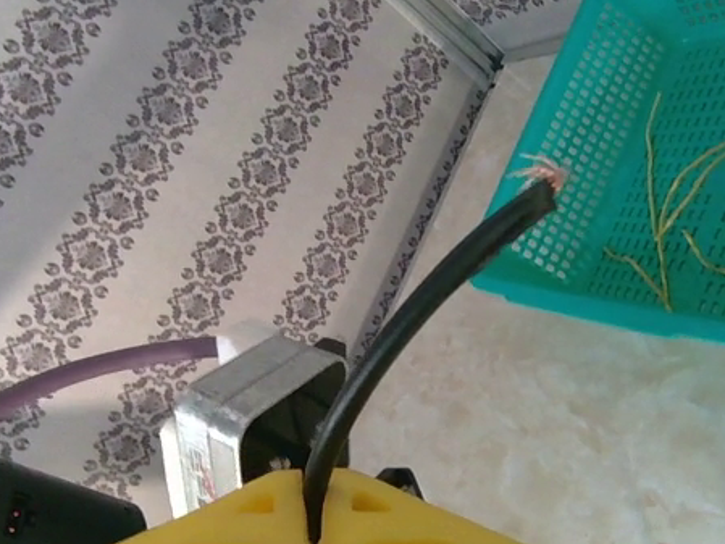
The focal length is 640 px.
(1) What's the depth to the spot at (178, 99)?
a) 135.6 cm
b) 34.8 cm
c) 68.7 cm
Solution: c)
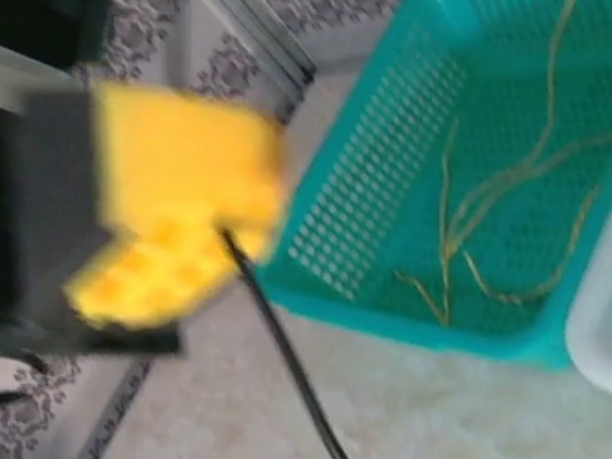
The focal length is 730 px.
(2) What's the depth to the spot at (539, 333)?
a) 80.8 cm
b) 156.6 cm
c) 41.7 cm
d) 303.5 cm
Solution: c)
